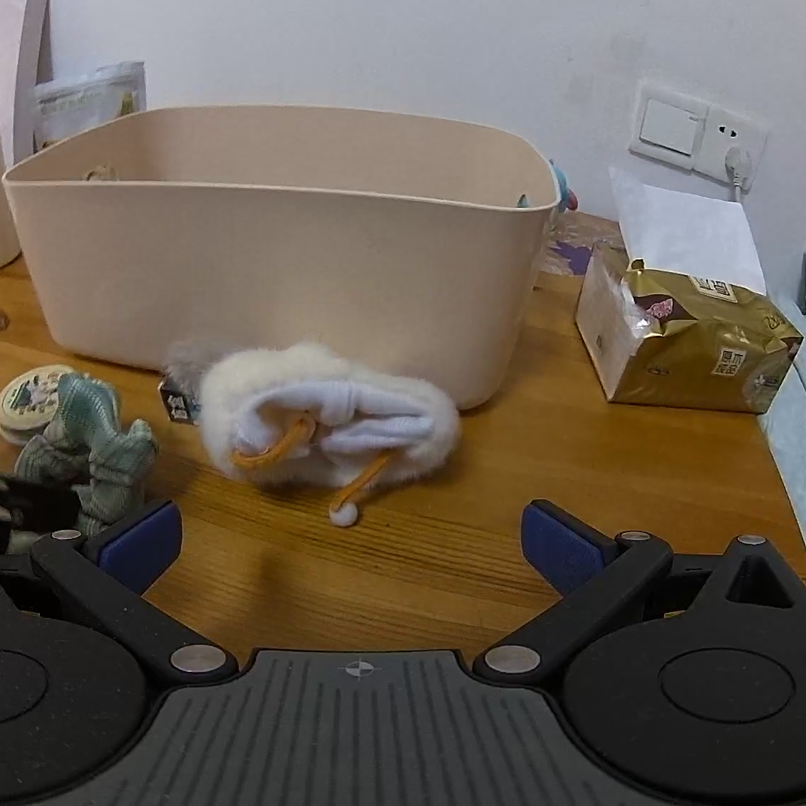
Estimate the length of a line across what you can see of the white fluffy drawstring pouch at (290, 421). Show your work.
Physical span ≈ 9.7 cm
Edges: (198, 390), (432, 470)
Apparent span = sqrt((432 - 198)^2 + (470 - 390)^2) = 247 px
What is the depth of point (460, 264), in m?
0.208
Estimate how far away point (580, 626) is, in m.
0.064
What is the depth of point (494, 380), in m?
0.262
